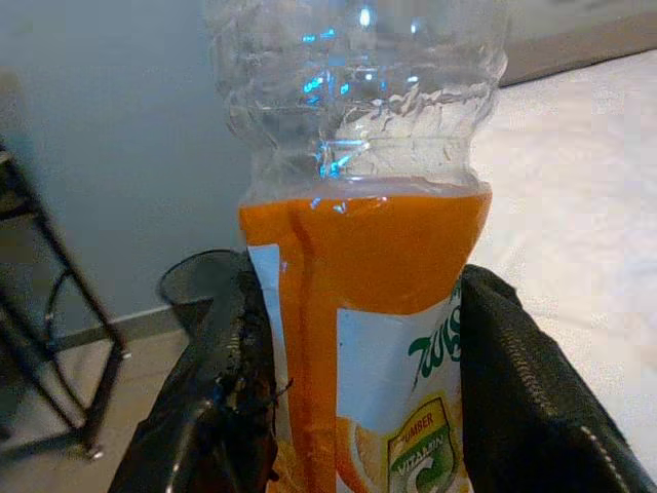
Input: From this vantage point, how far off is point (434, 440)?
A) 7.2 centimeters
B) 3.5 centimeters
C) 15.0 centimeters
D) 31.3 centimeters
Output: A) 7.2 centimeters
Input: I'd like the distance from the camera to the bottle at pixel (364, 309).
A) 6.2 centimeters
B) 3.2 centimeters
C) 11.9 centimeters
D) 22.8 centimeters
Output: A) 6.2 centimeters
Input: what is the distance from camera to point (528, 220) minus the distance to point (474, 318)
A) 37.3 centimeters
B) 56.7 centimeters
Output: A) 37.3 centimeters
Input: Estimate depth: point (272, 296).
A) 6.6 centimeters
B) 4.3 centimeters
Output: A) 6.6 centimeters
Input: Would you say point (286, 212) lies more than 3 centimeters from where the camera is?
A) No
B) Yes
Output: B) Yes
Input: what is distance of point (355, 472) to the camera
A) 27.4 centimeters
B) 3.5 centimeters
C) 13.8 centimeters
D) 6.9 centimeters
Output: D) 6.9 centimeters
Input: Estimate the true distance between the bottle at pixel (364, 309) and point (474, 318).
A) 4.6 centimeters
B) 2.2 centimeters
Output: B) 2.2 centimeters
